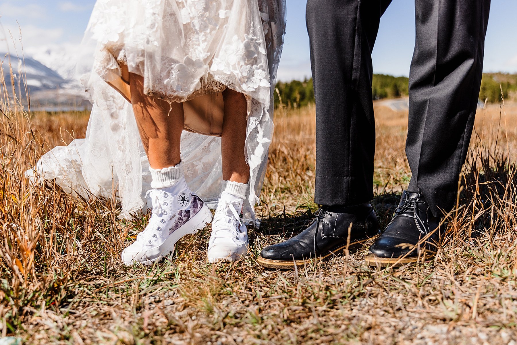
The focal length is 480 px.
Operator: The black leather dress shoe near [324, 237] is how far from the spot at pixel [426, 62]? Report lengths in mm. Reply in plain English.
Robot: As the crow flies, the spot at pixel [426, 62] to the black leather dress shoe near [324, 237] is 449mm.
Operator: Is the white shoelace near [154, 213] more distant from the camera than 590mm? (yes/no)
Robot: yes
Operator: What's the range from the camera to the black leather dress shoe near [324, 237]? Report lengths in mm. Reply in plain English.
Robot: The black leather dress shoe near [324, 237] lies at roughly 1107mm from the camera.
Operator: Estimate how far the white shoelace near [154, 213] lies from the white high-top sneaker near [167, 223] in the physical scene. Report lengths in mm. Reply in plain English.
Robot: A string stretched from the white high-top sneaker near [167, 223] to the white shoelace near [154, 213] would measure 38mm.
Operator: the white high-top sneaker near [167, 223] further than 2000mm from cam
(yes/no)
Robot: no
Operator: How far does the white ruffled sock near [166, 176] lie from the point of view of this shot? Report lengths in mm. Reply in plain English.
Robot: The distance between the lens and the white ruffled sock near [166, 176] is 1098mm.
